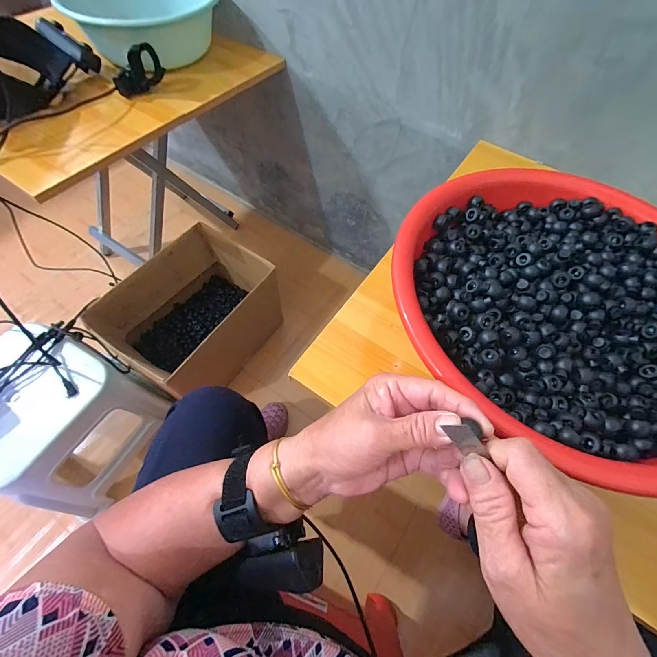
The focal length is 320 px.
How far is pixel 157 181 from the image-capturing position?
0.890 m

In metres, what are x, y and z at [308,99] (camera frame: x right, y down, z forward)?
(-0.048, -0.556, 0.796)

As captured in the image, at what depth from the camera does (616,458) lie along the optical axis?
24.4 centimetres

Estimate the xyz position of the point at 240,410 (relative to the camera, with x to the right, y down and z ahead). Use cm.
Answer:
(-11.5, 10.8, 42.4)

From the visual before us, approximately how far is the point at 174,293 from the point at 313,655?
2.746 ft

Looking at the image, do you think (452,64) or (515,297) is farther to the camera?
(452,64)

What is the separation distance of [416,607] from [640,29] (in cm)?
102.2

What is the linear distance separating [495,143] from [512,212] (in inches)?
12.38

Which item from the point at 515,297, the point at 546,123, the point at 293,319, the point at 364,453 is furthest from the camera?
the point at 293,319

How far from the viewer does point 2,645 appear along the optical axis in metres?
0.146

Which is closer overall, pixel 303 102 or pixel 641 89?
pixel 641 89

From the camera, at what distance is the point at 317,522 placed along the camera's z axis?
736mm

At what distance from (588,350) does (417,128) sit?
575 mm

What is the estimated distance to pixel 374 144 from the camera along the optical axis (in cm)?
76.9

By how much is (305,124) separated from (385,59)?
0.292 meters

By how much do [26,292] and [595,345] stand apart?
1389mm

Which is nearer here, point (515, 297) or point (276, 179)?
point (515, 297)

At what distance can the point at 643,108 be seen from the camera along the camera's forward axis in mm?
460

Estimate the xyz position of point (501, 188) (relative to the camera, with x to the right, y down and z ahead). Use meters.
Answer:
(0.215, -0.173, 0.402)

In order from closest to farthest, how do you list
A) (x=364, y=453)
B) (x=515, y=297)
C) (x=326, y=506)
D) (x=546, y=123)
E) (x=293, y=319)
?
(x=364, y=453) → (x=515, y=297) → (x=546, y=123) → (x=326, y=506) → (x=293, y=319)

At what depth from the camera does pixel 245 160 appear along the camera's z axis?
1113 millimetres

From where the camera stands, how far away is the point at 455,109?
617 mm

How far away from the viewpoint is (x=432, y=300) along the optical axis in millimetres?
323
